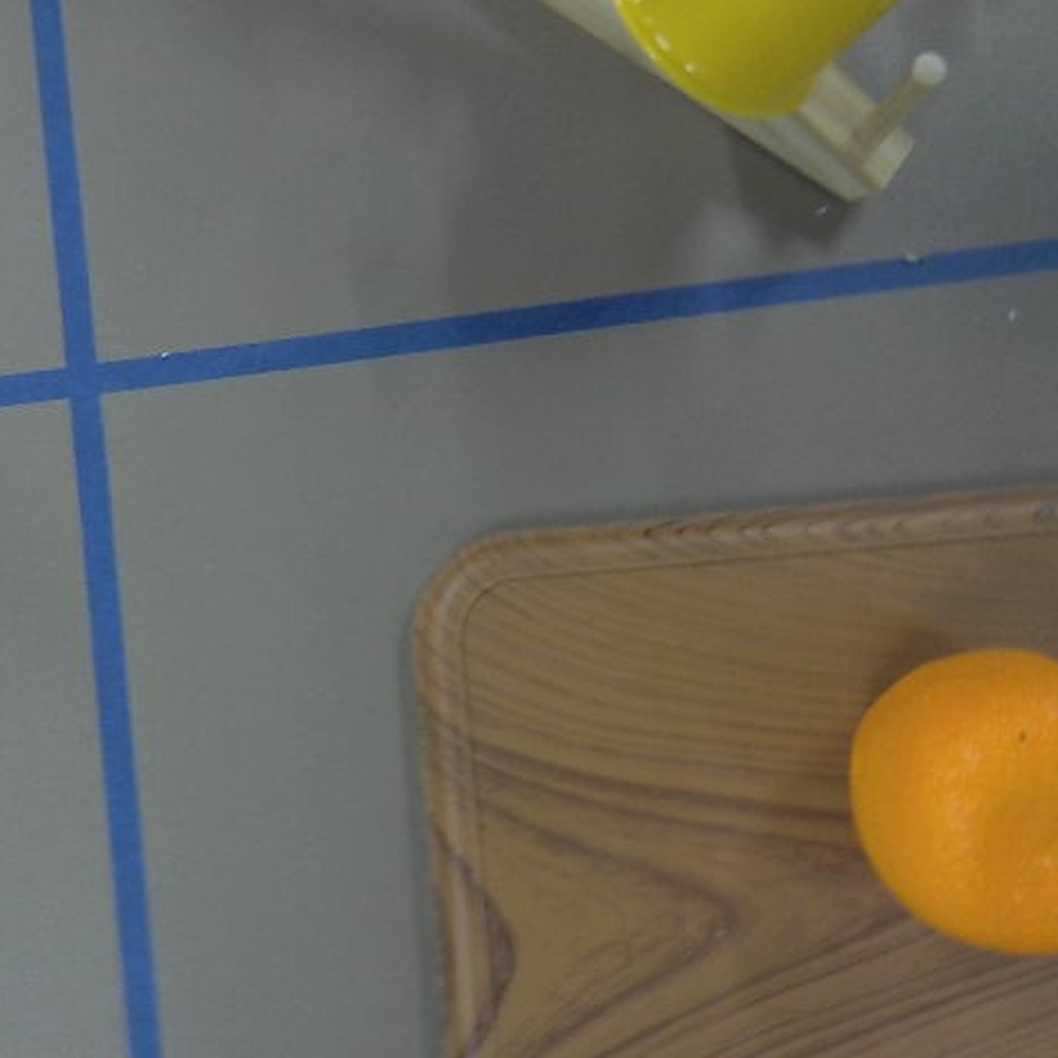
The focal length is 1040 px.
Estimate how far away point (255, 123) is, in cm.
33.8
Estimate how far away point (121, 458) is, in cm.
33.1
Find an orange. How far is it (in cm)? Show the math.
Position in the image: (972, 755)
Edges: (972, 652), (972, 943)
Size in the image = 943 − 652 = 291 px
True size ≈ 7.3 cm
Distance = focal length × true size / size in the image = 1040 × 7.3 / 291 = 26.1 cm
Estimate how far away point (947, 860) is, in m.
0.253
